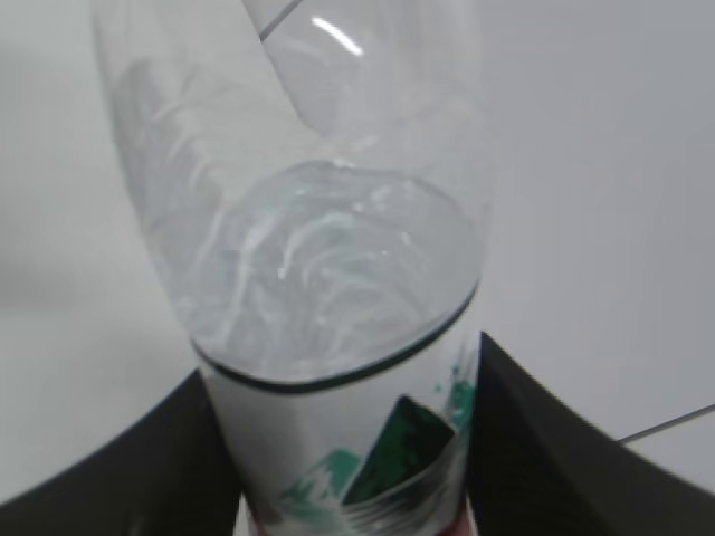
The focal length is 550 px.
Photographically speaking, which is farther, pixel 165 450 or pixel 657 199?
pixel 657 199

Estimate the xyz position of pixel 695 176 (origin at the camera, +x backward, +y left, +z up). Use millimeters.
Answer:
(-313, -190, 40)

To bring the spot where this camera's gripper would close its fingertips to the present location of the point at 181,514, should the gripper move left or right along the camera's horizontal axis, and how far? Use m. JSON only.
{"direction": "left", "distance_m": 0.022}

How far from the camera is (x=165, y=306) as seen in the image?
244 millimetres

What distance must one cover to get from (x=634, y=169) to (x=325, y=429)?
31.1cm

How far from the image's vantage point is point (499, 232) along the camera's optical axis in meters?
0.373

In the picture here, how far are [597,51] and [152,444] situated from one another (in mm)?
350

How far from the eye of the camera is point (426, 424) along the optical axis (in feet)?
0.282

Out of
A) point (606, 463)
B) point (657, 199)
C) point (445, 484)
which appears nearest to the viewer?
point (606, 463)

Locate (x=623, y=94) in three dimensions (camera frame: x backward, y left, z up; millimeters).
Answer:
(-333, -159, 93)

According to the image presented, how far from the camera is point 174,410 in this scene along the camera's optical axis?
0.087 m

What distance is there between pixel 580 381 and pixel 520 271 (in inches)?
3.03

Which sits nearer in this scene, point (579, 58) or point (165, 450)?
point (165, 450)

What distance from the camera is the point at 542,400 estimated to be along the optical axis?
0.088 metres

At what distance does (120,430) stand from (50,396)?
26mm

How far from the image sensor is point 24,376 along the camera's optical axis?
182mm

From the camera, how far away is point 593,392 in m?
0.340

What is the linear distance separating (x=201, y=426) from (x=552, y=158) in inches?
12.63

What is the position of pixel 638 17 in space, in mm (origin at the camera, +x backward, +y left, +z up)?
(-329, -165, 137)

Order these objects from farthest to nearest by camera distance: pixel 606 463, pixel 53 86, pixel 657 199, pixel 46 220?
pixel 657 199 → pixel 53 86 → pixel 46 220 → pixel 606 463

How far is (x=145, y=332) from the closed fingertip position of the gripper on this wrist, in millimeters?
139

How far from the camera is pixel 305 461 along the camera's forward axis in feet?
0.268

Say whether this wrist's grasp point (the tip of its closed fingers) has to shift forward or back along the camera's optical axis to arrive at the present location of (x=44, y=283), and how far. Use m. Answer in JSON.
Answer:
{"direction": "forward", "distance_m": 0.085}

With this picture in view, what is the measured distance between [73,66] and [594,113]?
0.980 feet

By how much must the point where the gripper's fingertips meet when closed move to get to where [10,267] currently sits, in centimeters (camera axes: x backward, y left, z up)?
(-7.8, 12.5, 1.9)

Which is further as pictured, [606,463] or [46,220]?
[46,220]

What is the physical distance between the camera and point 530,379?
9.5 centimetres
